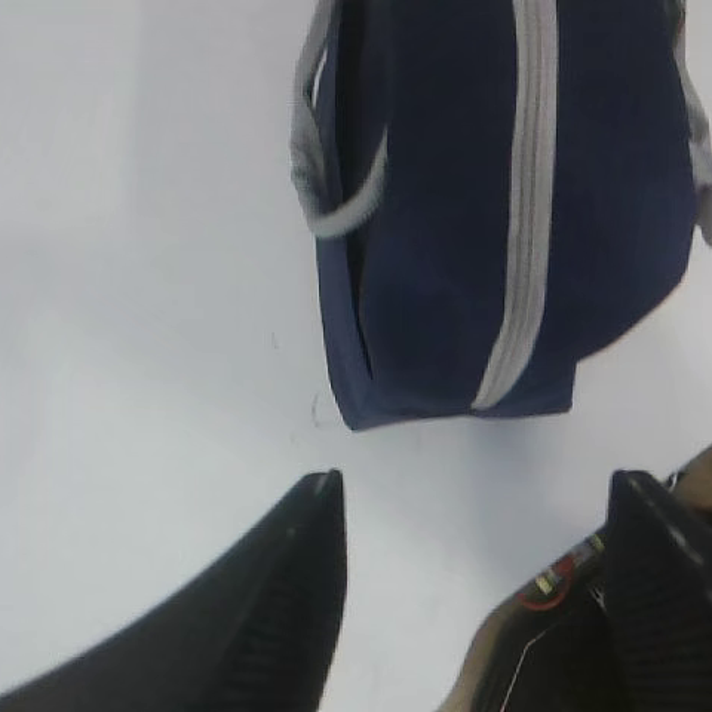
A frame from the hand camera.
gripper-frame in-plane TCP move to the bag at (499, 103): right: 0.3 in, then up: 2.2 in
